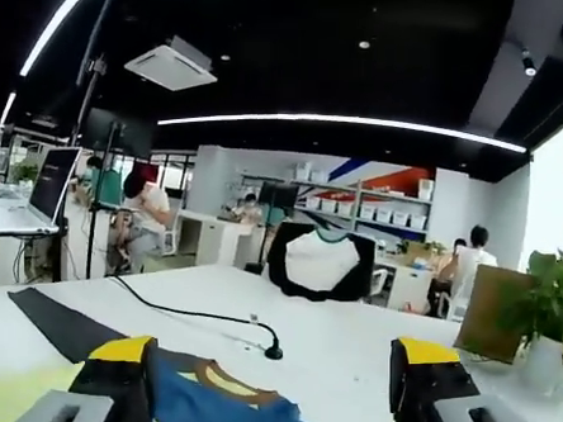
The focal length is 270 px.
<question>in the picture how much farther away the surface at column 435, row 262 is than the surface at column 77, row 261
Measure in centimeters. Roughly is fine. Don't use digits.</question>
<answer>Seventy-six centimetres</answer>
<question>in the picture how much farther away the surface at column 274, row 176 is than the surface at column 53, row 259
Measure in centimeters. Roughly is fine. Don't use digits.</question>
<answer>Five hundred thirty-six centimetres</answer>
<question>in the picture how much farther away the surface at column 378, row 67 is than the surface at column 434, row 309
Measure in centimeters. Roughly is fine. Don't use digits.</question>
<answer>Thirty-seven centimetres</answer>
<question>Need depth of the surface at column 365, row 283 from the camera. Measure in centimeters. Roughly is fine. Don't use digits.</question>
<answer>One hundred two centimetres</answer>
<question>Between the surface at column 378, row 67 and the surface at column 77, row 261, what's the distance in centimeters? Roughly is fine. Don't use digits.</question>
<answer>Three hundred seventy-five centimetres</answer>
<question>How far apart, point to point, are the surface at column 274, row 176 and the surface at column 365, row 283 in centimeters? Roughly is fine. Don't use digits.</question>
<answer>Five hundred sixteen centimetres</answer>
